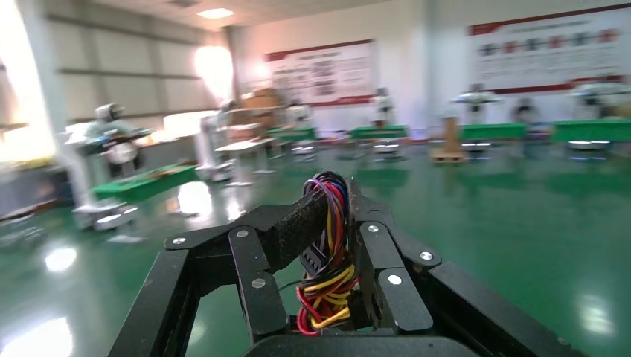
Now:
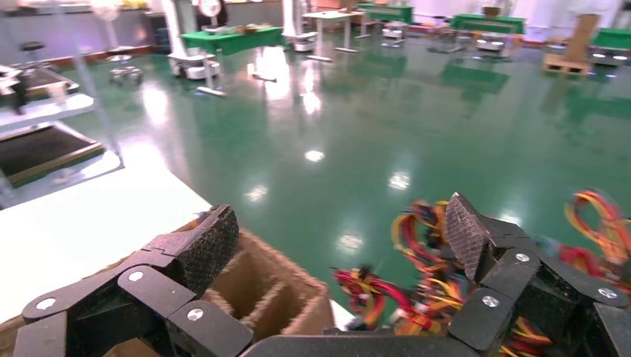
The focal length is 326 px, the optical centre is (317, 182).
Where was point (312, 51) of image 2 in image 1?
[231, 179]
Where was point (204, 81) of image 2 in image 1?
[118, 229]
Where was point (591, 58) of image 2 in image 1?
[465, 147]
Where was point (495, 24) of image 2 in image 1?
[384, 132]
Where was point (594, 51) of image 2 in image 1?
[465, 142]
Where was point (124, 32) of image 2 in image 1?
[22, 193]
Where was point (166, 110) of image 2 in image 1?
[73, 268]
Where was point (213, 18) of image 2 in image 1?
[125, 165]
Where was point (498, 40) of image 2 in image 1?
[391, 143]
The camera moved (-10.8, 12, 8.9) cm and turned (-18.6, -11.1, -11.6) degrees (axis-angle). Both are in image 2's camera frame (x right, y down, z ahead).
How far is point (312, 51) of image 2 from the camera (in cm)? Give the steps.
In image 1: (231, 179)
Lens distortion: small
Without the rotation = (231, 179) rotated by (18.6, 11.1, 11.6) degrees = (306, 59)
Parallax in y = 59 - 51 = 8 px, too small to triangulate
Depth ~ 635.9 cm
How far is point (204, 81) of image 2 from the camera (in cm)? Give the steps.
In image 1: (118, 229)
Lens distortion: small
Without the rotation = (118, 229) rotated by (18.6, 11.1, 11.6) degrees = (198, 91)
Parallax in y = 91 - 81 = 10 px
Pixels from centre = 91 - 182 = -91 px
Depth = (focal length * move down - pixels from centre * move ahead) / parallax = (326 * 12 - (-91) * 8.9) / 10 = (3912 - (-809.9)) / 10 = 4721.9 / 10 = 472.2 cm
